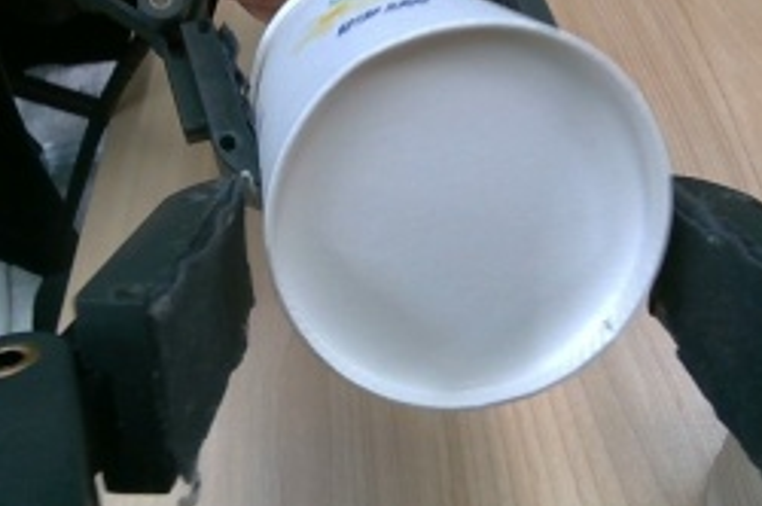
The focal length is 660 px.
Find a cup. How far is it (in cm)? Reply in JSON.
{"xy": [461, 178], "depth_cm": 8.4}
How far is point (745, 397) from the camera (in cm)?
7.6
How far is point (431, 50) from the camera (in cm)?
7.8
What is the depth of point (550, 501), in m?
0.223
